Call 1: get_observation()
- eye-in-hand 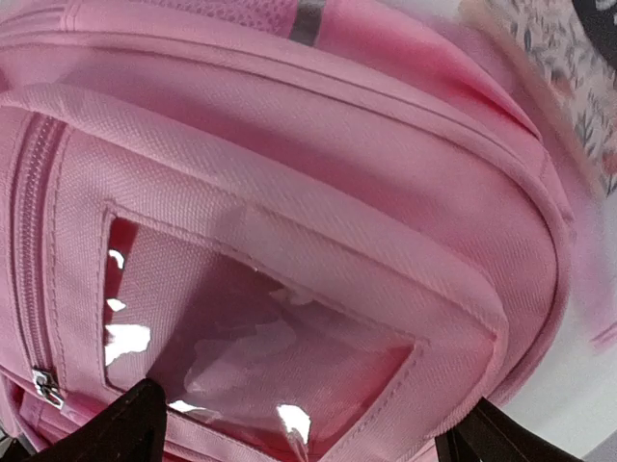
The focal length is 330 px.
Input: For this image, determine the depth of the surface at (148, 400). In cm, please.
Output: 8.4 cm
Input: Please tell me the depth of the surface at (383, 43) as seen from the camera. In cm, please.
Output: 10.7 cm
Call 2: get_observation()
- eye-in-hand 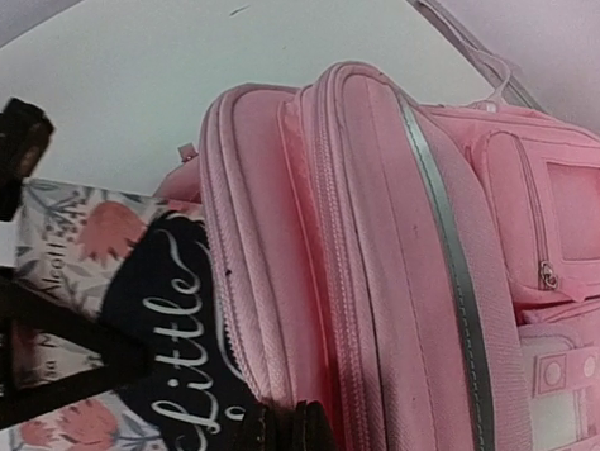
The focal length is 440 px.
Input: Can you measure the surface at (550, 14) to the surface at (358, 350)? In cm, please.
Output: 43.6 cm
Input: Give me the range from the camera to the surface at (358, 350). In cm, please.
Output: 11.0 cm
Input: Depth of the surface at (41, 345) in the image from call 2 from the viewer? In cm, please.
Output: 15.5 cm
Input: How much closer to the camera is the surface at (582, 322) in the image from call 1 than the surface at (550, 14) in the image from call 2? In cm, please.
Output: 21.6 cm
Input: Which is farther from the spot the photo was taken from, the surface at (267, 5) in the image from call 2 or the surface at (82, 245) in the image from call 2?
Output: the surface at (267, 5) in the image from call 2
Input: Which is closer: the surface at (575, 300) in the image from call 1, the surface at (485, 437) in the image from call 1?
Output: the surface at (485, 437) in the image from call 1
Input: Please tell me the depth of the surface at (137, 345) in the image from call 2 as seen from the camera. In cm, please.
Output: 17.5 cm
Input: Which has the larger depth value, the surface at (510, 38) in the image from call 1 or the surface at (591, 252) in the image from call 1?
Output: the surface at (591, 252) in the image from call 1
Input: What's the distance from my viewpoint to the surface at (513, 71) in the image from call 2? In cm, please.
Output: 46.3 cm
